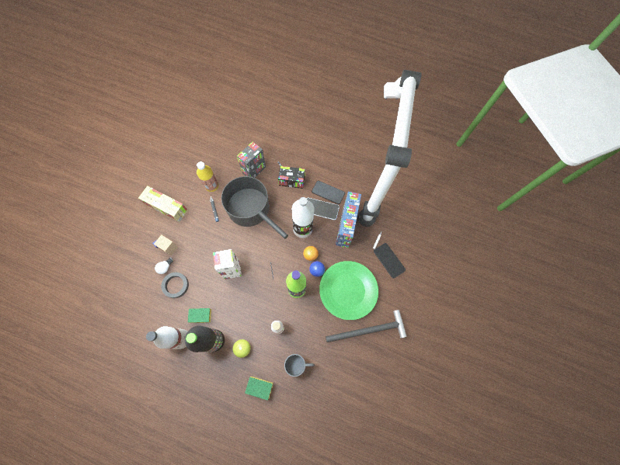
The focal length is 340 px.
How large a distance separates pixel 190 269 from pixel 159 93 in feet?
3.20

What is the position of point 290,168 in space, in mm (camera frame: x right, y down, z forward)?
(-88, -295, 1586)

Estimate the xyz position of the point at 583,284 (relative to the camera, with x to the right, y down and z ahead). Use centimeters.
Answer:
(121.0, 23.0, 151.5)

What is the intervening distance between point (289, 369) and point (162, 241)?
748 mm

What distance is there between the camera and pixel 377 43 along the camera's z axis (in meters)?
1.94

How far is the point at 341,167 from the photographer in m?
1.68

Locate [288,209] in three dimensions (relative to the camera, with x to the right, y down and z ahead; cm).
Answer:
(-10.0, -10.9, 159.7)

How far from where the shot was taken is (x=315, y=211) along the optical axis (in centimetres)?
158.8

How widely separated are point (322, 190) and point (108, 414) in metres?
1.26

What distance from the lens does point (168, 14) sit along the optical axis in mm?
1973

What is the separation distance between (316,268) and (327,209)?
307 mm

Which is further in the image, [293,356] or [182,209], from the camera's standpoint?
[182,209]

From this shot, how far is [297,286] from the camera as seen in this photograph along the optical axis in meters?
1.27

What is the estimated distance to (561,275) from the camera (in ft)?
5.01

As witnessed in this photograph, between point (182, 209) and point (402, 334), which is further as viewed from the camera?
point (182, 209)

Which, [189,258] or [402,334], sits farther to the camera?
[189,258]

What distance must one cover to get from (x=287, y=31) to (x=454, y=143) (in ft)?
3.70

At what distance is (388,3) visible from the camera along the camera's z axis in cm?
204.5

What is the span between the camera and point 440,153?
171.6cm

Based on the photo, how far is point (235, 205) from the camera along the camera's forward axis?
1592 millimetres

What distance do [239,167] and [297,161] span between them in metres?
0.28
